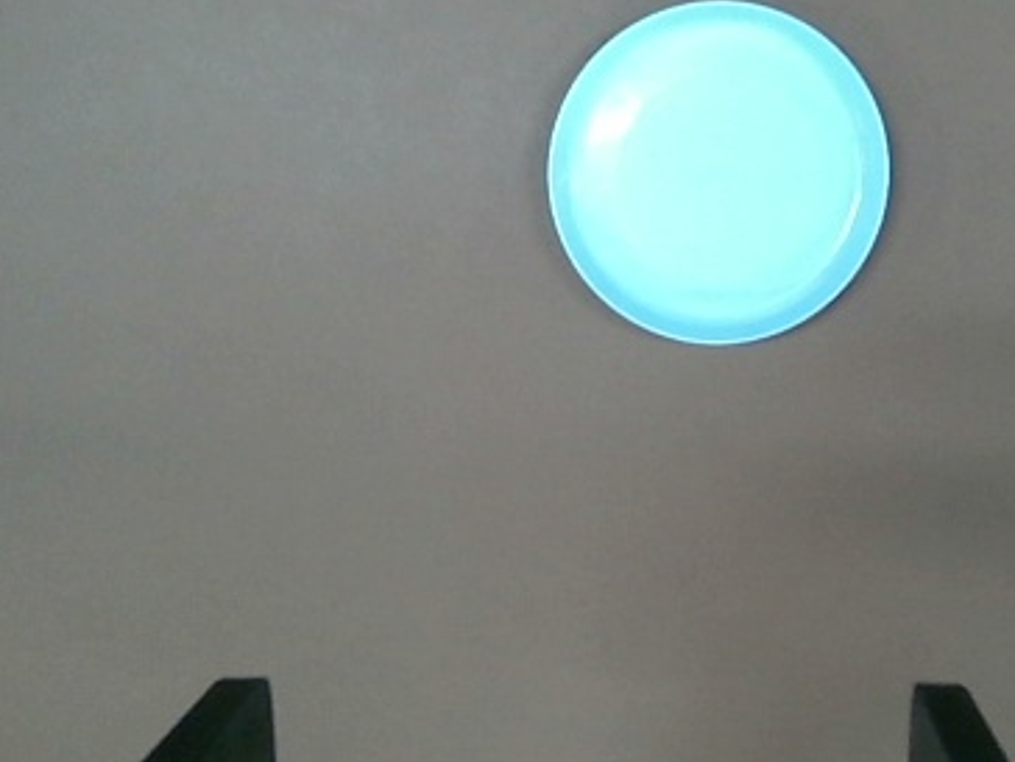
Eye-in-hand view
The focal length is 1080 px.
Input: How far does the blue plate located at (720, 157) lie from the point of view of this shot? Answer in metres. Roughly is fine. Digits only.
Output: 0.60
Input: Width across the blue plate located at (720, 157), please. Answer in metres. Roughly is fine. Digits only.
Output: 0.18
